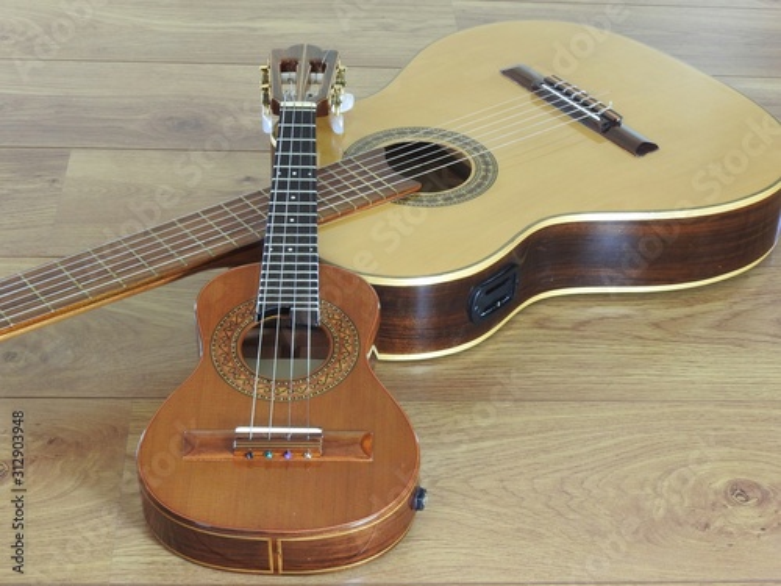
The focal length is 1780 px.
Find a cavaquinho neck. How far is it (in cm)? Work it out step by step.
Pixel: (292, 221)
Edge pixels: (291, 318), (297, 102)
Apparent size = √((297 - 291)² + (318 - 102)²) = 216 px
True size ≈ 19.3 cm
Distance from the camera = focal length · true size / apparent size = 1780 · 19.3 / 216 = 159.0 cm
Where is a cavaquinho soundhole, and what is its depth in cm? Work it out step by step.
Pixel: (285, 352)
Edge pixels: (211, 353), (358, 352)
Apparent size = √((358 - 211)² + (353 - 352)²) = 147 px
True size ≈ 12.5 cm
Distance from the camera = focal length · true size / apparent size = 1780 · 12.5 / 147 = 151.4 cm
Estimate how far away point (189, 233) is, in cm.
161.1
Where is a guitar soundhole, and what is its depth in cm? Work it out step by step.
Pixel: (435, 163)
Edge pixels: (353, 142), (494, 180)
Apparent size = √((494 - 353)² + (180 - 142)²) = 146 px
True size ≈ 14.4 cm
Distance from the camera = focal length · true size / apparent size = 1780 · 14.4 / 146 = 175.6 cm
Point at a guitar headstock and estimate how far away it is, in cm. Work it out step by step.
Pixel: (303, 78)
Edge pixels: (261, 78), (344, 80)
Apparent size = √((344 - 261)² + (80 - 78)²) = 83 px
True size ≈ 8.3 cm
Distance from the camera = focal length · true size / apparent size = 1780 · 8.3 / 83 = 178.0 cm
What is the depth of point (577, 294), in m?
1.753
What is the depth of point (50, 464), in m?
1.549
